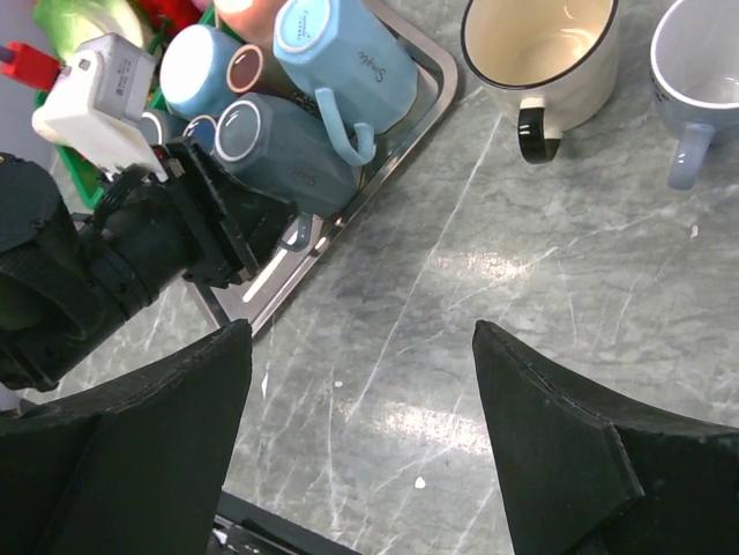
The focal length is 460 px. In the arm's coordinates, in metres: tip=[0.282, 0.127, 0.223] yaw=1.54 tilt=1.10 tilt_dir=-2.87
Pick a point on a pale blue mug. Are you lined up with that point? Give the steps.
Pale blue mug: at (699, 57)
Where the gripper would land if it went straight down: (522, 336)
Offset right in the image ≈ 0.118 m
Offset up in the image ≈ 0.167 m
Image right, in the arm's axes = (cos(yaw), sin(yaw)) = (cos(1.54), sin(1.54)) = (0.031, 1.000)
Image up, in the arm's axes = (-sin(yaw), cos(yaw)) = (-1.000, 0.031)
Move = offset right × image right + offset up × image up = 0.118 × (0.031, 1.000) + 0.167 × (-1.000, 0.031) = (-0.163, 0.123) m
Goal = tip + move = (0.282, 0.127) + (-0.163, 0.123) = (0.119, 0.250) m
Length of the move = √((-0.163)² + 0.123²) = 0.204 m
Lined up (within 0.02 m)? 0.204 ≥ 0.02, so no
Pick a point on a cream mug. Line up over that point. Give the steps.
Cream mug: at (540, 52)
Where the gripper would land if it went straight down: (522, 336)
Offset right in the image ≈ 0.025 m
Offset up in the image ≈ 0.211 m
Image right, in the arm's axes = (cos(yaw), sin(yaw)) = (cos(1.54), sin(1.54)) = (0.031, 1.000)
Image up, in the arm's axes = (-sin(yaw), cos(yaw)) = (-1.000, 0.031)
Move = offset right × image right + offset up × image up = 0.025 × (0.031, 1.000) + 0.211 × (-1.000, 0.031) = (-0.210, 0.032) m
Goal = tip + move = (0.282, 0.127) + (-0.210, 0.032) = (0.072, 0.159) m
Length of the move = √((-0.210)² + 0.032²) = 0.212 m
Lined up before moving (within 0.02 m)? 0.212 ≥ 0.02, so no
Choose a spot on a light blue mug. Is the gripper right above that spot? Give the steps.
Light blue mug: at (348, 64)
Where the gripper would land if it went straight down: (522, 336)
Offset right in the image ≈ -0.092 m
Offset up in the image ≈ 0.191 m
Image right, in the arm's axes = (cos(yaw), sin(yaw)) = (cos(1.54), sin(1.54)) = (0.031, 1.000)
Image up, in the arm's axes = (-sin(yaw), cos(yaw)) = (-1.000, 0.031)
Move = offset right × image right + offset up × image up = -0.092 × (0.031, 1.000) + 0.191 × (-1.000, 0.031) = (-0.194, -0.086) m
Goal = tip + move = (0.282, 0.127) + (-0.194, -0.086) = (0.088, 0.041) m
Length of the move = √((-0.194)² + (-0.086)²) = 0.212 m
Lined up (within 0.02 m)? 0.212 ≥ 0.02, so no
